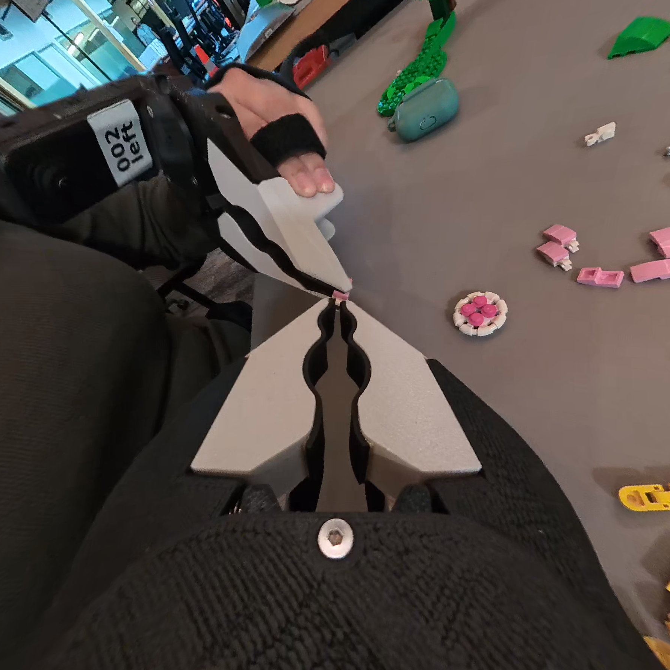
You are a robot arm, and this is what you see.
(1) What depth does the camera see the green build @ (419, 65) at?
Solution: 12.6 in
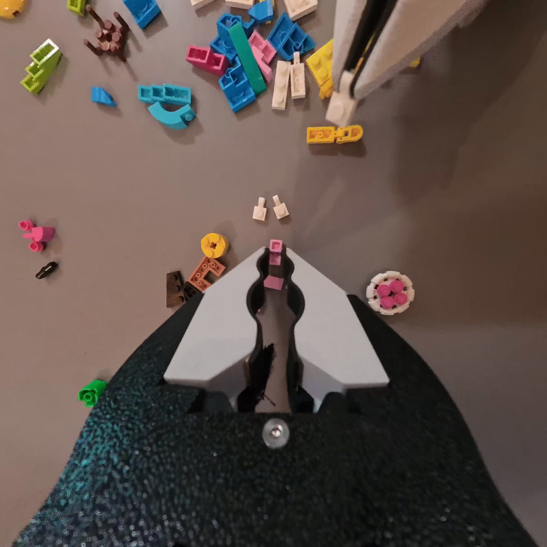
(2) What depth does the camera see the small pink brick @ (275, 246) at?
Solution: 5.9 in
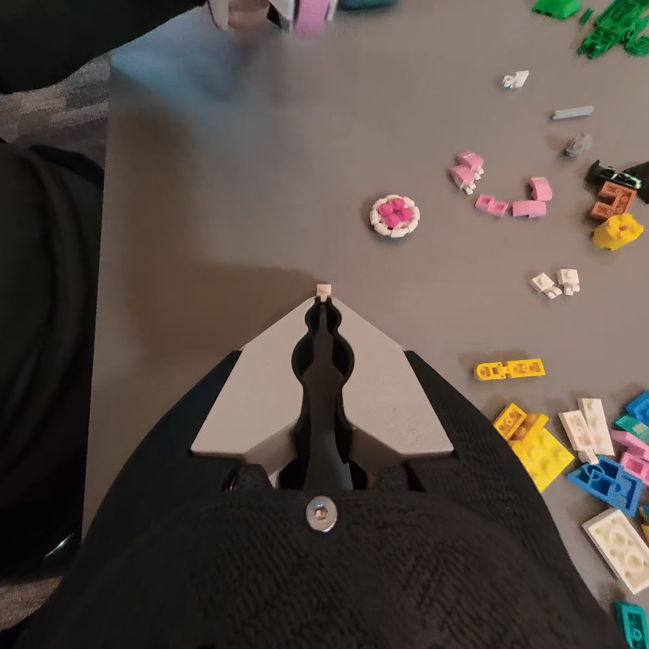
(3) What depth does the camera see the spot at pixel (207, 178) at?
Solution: 7.5 in
